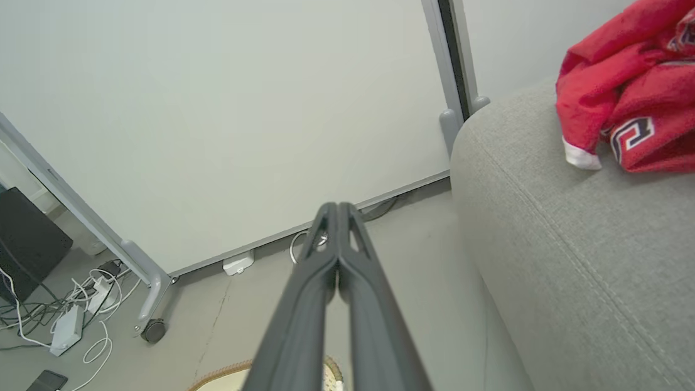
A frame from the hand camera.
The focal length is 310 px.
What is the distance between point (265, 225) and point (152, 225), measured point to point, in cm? Around 32.0 cm, point to point.
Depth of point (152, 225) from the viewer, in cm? About 85.4 cm.
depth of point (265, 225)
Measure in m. The camera is 0.882 m from point (265, 225).
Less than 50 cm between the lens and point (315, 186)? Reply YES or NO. NO
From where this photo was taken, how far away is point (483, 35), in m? Depth: 0.650 m.
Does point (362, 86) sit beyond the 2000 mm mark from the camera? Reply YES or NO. NO
